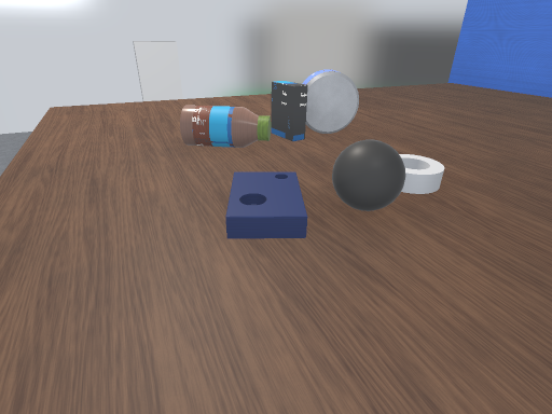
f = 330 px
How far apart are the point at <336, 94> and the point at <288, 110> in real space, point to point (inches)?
3.0
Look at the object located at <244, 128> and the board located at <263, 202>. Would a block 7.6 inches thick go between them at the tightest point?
No.
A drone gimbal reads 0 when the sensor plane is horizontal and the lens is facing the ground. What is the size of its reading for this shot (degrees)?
62
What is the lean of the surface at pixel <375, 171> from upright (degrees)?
28
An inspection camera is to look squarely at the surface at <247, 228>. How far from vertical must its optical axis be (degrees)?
90
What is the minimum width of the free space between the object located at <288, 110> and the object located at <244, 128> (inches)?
1.3
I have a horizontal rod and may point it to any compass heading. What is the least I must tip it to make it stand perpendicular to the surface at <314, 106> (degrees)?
0
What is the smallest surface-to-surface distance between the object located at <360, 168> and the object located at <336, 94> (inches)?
7.7
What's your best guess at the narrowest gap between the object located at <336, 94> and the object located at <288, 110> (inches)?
0.3
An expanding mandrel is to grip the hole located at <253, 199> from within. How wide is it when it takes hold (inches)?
0.8
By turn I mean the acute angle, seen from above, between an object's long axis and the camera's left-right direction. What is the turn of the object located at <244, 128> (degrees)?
6
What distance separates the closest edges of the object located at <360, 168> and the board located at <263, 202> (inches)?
1.1
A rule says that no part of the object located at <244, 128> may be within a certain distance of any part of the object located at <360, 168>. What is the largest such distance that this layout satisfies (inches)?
5.4
